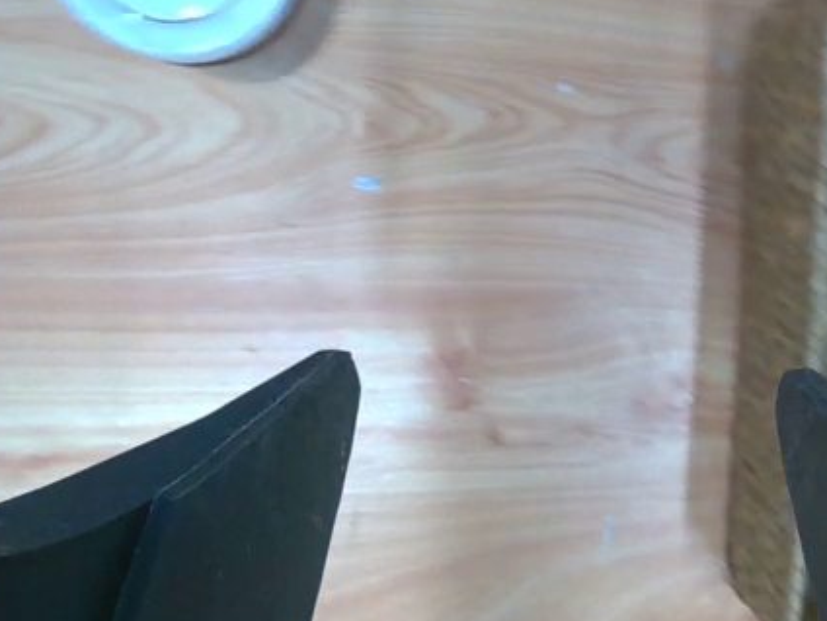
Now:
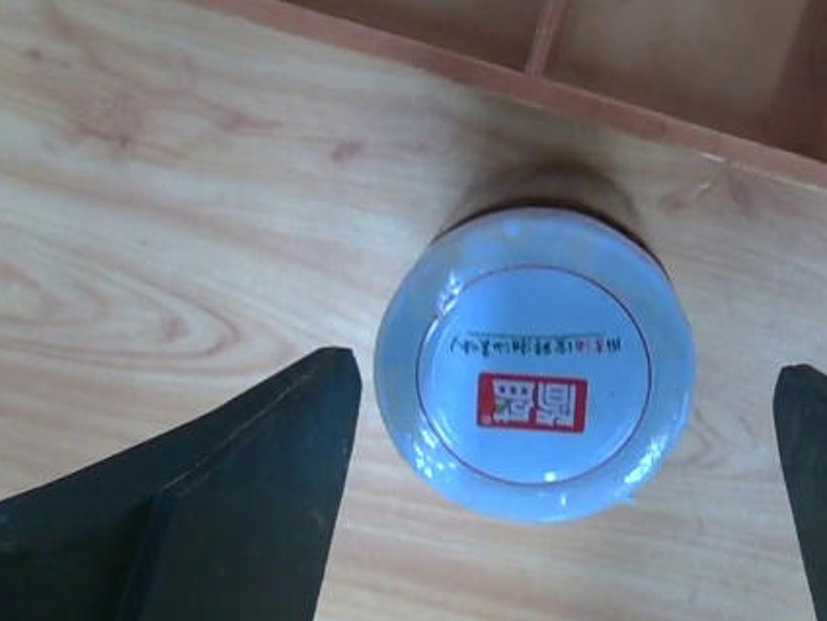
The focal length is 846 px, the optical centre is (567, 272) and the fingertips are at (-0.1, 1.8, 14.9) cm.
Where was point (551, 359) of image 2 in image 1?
out of view
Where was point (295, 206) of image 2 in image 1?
out of view
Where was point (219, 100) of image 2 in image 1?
out of view
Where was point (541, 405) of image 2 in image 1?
out of view
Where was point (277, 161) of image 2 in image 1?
out of view
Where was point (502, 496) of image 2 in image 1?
[172, 35]
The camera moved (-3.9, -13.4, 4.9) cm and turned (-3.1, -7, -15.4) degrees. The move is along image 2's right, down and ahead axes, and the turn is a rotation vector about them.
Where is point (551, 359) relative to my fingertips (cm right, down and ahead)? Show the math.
Same point in image 1: out of view, so can't triangulate
Depth by eye ≈ 15.7 cm
Right of the camera = (x − centre x) × depth ÷ focal length = (551 − 567) × 15.7 ÷ 846 = -0.3 cm
Down from the camera = (y − centre y) × depth ÷ focal length = (359 − 272) × 15.7 ÷ 846 = 1.6 cm
Offset = (right, down, depth) − fingertips = (-0.3, 1.6, 15.7) − (-0.1, 1.8, 14.9) = (-0.2, -0.2, 0.8) cm
Between the fingers? maybe
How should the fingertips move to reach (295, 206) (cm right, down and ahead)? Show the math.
Same point in image 1: out of view, so can't triangulate
Depth by eye ≈ 24.8 cm
Right of the camera = (x − centre x) × depth ÷ focal length = (295 − 567) × 24.8 ÷ 846 = -8.0 cm
Down from the camera = (y − centre y) × depth ÷ focal length = (206 − 272) × 24.8 ÷ 846 = -1.9 cm
Offset = (right, down, depth) − fingertips = (-8.0, -1.9, 24.8) − (-0.1, 1.8, 14.9) = (-7.9, -3.7, 9.9) cm
Between the fingers? no
